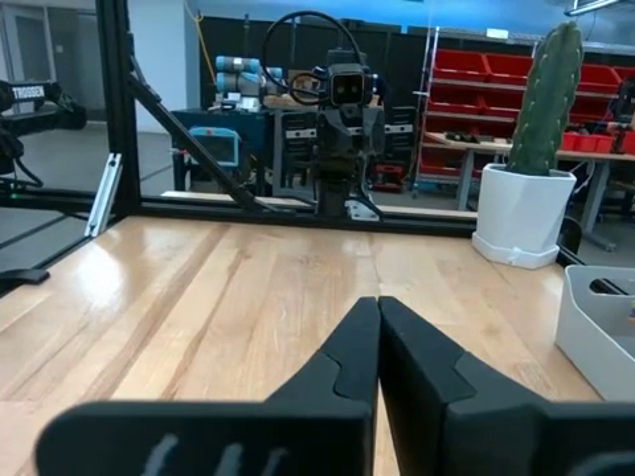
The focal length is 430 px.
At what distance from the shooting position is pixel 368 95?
58.0cm

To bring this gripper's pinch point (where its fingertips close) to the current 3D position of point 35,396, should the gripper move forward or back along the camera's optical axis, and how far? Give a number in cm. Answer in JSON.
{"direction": "forward", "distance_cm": 21.9}

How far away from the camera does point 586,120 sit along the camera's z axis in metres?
3.45

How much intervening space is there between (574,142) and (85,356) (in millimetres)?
3516

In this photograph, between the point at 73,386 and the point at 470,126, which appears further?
the point at 470,126

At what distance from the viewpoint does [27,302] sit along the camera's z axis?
45.6 cm

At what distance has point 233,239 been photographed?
2.158 feet

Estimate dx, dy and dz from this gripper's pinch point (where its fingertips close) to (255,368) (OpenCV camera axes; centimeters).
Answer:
(-6.7, 9.4, 26.4)

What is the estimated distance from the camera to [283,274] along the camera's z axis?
0.56 m

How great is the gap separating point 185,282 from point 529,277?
461mm

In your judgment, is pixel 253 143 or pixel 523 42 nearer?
pixel 253 143

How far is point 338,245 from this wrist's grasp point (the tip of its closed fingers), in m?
0.56

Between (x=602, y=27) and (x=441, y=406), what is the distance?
212.66 inches

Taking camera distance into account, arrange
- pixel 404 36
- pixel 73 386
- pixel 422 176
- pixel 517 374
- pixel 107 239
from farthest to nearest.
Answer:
pixel 422 176 > pixel 404 36 > pixel 107 239 > pixel 517 374 > pixel 73 386

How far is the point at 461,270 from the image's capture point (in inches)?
23.53

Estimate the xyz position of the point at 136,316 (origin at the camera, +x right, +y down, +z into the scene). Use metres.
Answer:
(-0.184, 0.080, 0.442)

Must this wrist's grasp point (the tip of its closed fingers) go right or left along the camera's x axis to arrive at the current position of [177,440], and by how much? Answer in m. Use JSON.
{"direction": "left", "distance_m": 0.026}

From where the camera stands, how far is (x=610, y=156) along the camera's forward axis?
116.33 inches

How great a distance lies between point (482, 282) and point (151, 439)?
1.899 feet

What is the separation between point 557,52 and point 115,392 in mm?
653

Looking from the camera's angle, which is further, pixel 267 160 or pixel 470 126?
pixel 470 126

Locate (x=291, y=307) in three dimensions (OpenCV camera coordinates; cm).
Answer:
(-2.8, 7.7, 47.6)

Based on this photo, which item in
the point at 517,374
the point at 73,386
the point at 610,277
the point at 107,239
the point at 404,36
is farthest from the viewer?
the point at 404,36

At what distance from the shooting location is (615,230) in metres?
3.58

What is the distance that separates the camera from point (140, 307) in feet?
1.51

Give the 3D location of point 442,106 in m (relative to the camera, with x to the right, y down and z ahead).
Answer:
(1.128, -1.185, 3.826)

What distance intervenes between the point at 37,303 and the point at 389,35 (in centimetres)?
398.8
